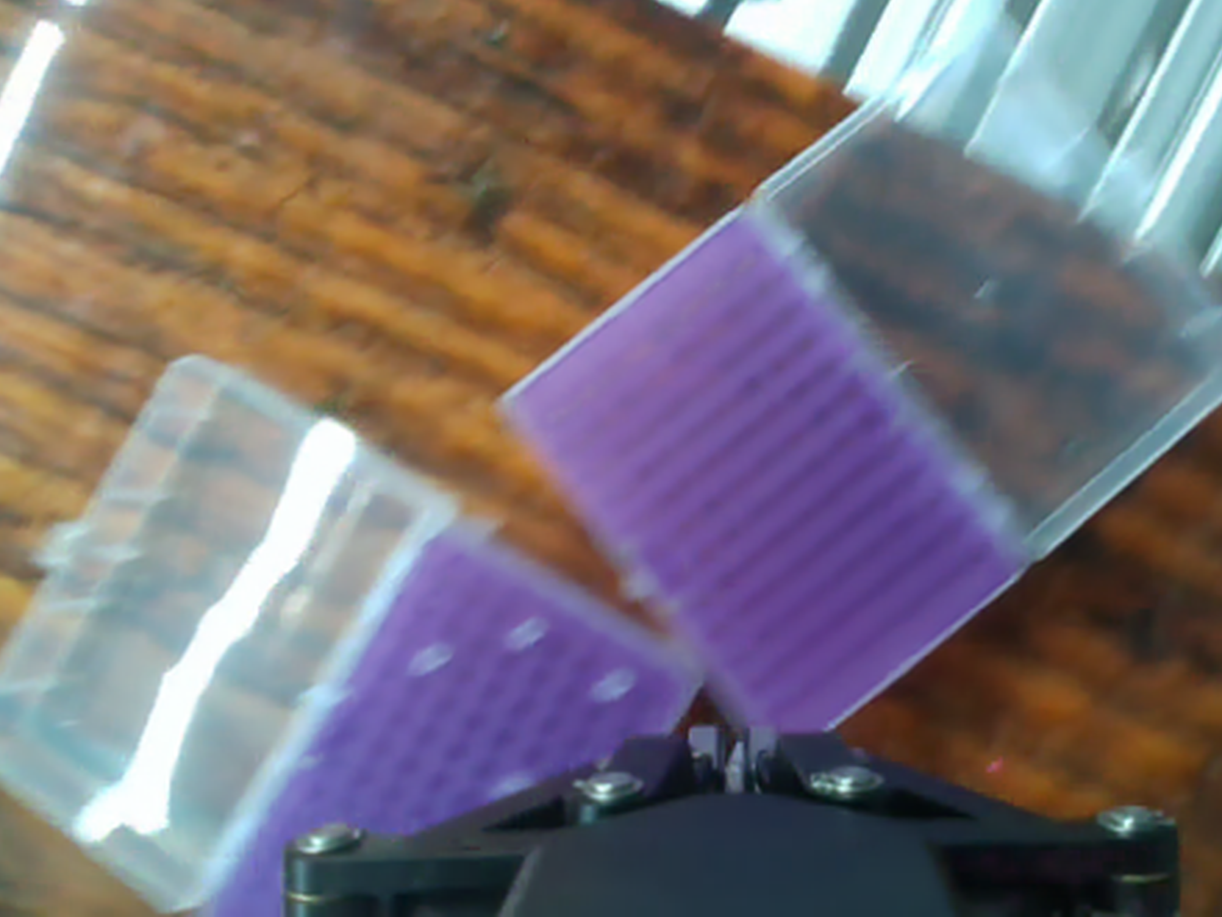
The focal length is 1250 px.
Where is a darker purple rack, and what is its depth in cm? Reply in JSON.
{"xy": [762, 498], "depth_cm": 32.8}
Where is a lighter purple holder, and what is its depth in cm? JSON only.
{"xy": [429, 723], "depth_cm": 32.8}
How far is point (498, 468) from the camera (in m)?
0.37
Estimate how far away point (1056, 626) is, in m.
0.37
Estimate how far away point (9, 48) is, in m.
0.37
